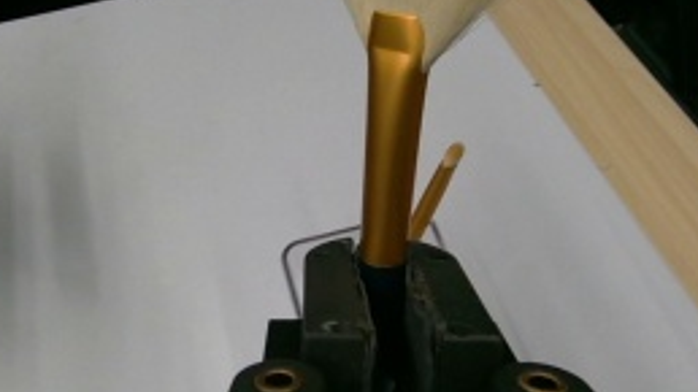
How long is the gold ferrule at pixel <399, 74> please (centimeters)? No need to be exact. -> 4 cm
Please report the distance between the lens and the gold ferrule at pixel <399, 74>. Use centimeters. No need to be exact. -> 8 cm
